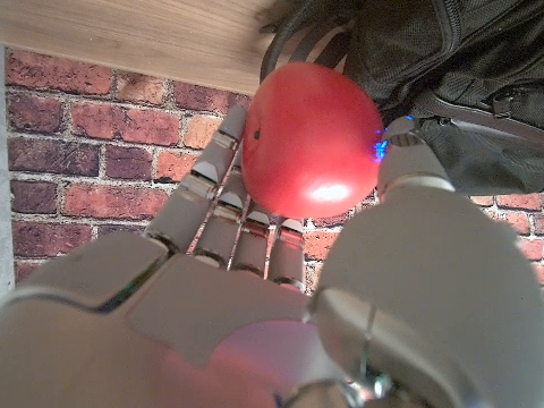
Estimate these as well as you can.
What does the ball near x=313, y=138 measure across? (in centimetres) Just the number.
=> 6.1
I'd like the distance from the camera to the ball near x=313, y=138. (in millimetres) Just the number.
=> 106
